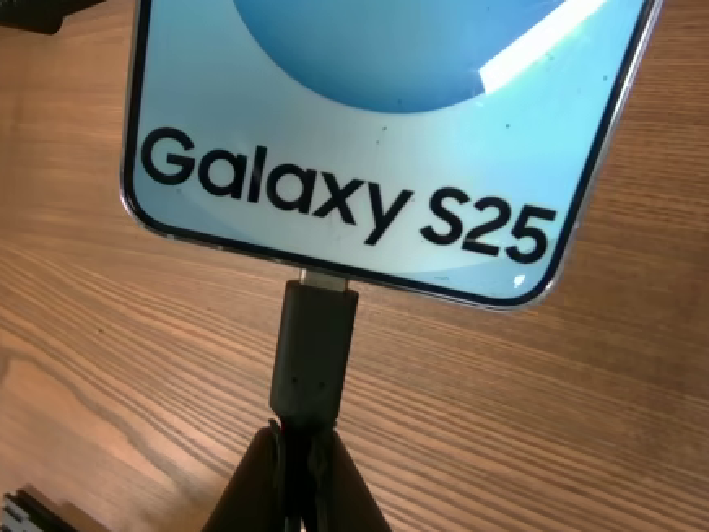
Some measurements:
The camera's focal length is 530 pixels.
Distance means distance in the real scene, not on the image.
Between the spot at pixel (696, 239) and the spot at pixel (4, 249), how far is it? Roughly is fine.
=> 610 millimetres
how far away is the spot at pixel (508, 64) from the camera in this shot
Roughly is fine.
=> 74 millimetres
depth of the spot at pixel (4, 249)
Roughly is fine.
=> 538 millimetres
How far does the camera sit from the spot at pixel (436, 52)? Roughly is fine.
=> 74 millimetres
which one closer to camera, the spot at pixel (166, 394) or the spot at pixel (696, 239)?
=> The spot at pixel (696, 239)
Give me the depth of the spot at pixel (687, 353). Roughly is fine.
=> 280 millimetres
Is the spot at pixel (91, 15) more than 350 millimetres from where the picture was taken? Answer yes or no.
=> Yes
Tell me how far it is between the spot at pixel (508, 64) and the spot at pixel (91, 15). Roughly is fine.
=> 567 millimetres
